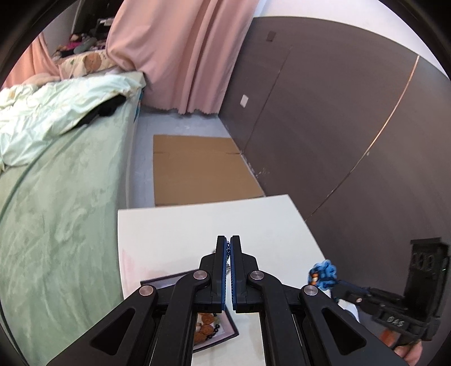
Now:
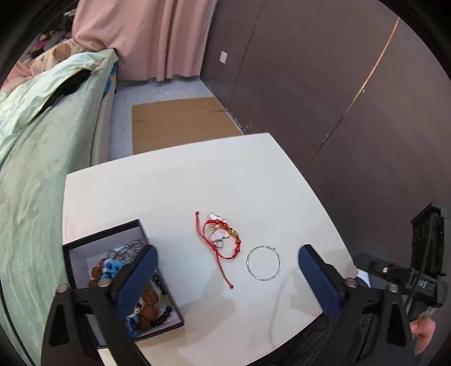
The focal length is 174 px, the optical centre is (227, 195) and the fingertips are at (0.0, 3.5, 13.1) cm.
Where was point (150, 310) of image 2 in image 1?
[208, 327]
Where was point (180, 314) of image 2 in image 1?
[234, 327]
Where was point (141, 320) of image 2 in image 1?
[201, 335]
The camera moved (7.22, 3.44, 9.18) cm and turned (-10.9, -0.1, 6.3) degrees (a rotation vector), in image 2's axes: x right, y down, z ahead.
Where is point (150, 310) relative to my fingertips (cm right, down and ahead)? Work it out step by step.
Match in image 1: (208, 327)
Lens distortion: too large to triangulate
Estimated depth ≈ 13.9 cm
Right of the camera ≈ -7.9 cm
Down from the camera ≈ 11.9 cm
From the fingertips = (right, down, depth) − fingertips = (-7.9, 11.9, 13.9) − (0.0, 3.5, 13.1) = (-7.9, 8.4, 0.8) cm
Between the fingers? no
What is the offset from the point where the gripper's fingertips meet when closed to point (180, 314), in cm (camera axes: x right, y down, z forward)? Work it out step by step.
Match in image 1: (234, 327)
Lens distortion: too large to triangulate
Estimated depth ≈ 12.8 cm
Right of the camera ≈ -4.3 cm
Down from the camera ≈ 10.9 cm
From the fingertips = (right, down, depth) − fingertips = (-4.3, 10.9, 12.8) − (0.0, 3.5, 13.1) = (-4.3, 7.4, -0.3) cm
Between the fingers? no
